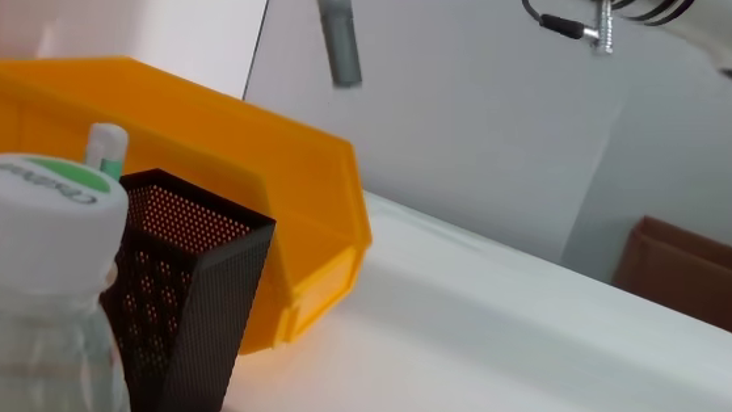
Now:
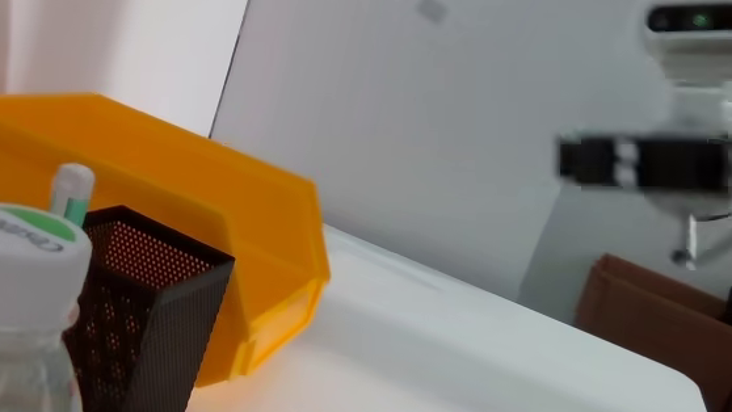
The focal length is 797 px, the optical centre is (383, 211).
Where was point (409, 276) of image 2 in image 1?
[450, 240]
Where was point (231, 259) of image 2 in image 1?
[271, 221]
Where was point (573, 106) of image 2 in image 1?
[618, 60]
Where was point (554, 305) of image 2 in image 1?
[591, 269]
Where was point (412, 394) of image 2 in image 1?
[459, 359]
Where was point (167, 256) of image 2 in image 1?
[205, 220]
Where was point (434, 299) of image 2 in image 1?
[476, 263]
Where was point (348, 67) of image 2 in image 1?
[381, 26]
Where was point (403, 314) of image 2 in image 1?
[445, 278]
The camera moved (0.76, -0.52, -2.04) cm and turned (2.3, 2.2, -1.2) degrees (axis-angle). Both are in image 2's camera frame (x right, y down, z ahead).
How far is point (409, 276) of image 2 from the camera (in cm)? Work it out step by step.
In image 1: (450, 240)
Lens distortion: small
Corrected for the turn = (450, 240) rotated by (-2.3, -2.2, 1.2) degrees = (418, 273)
Shift in x = 418 − 409 = 9 px, too small to triangulate
Estimated depth ≈ 82.3 cm
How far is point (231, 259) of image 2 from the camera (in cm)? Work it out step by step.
In image 1: (271, 221)
Lens distortion: small
Corrected for the turn = (271, 221) rotated by (-2.3, -2.2, 1.2) degrees = (239, 251)
Shift in x = 239 − 231 = 8 px, too small to triangulate
Estimated depth ≈ 39.7 cm
